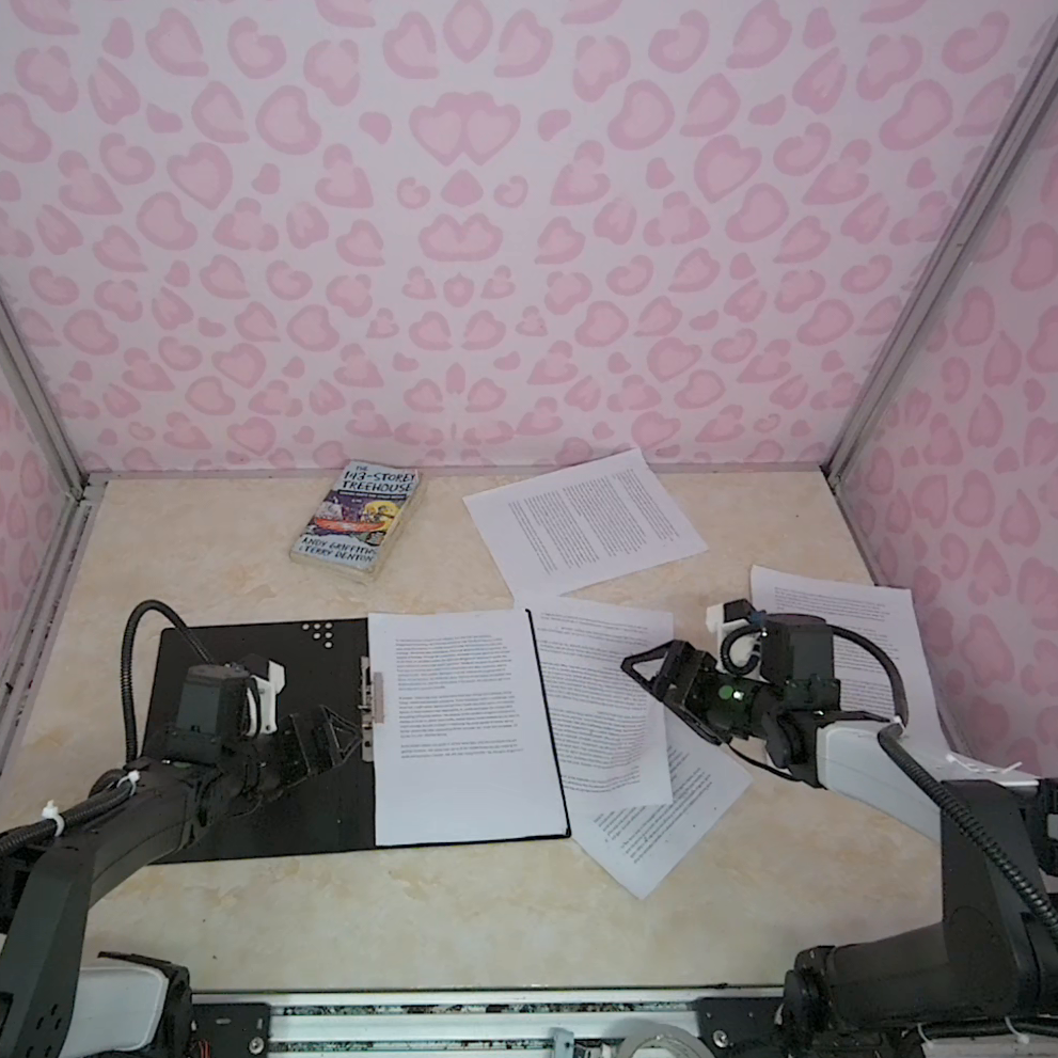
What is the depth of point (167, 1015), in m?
0.654
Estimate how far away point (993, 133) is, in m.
0.889
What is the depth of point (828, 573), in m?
1.120
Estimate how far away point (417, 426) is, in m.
1.207
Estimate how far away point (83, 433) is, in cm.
120.3
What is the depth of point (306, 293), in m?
1.040
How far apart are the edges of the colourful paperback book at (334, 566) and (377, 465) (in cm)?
18.6
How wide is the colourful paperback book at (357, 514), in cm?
13.9
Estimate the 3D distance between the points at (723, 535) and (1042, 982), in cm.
77.6
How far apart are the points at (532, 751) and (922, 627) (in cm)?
56.7
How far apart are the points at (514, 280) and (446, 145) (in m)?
0.191
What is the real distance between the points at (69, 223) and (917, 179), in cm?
100.1
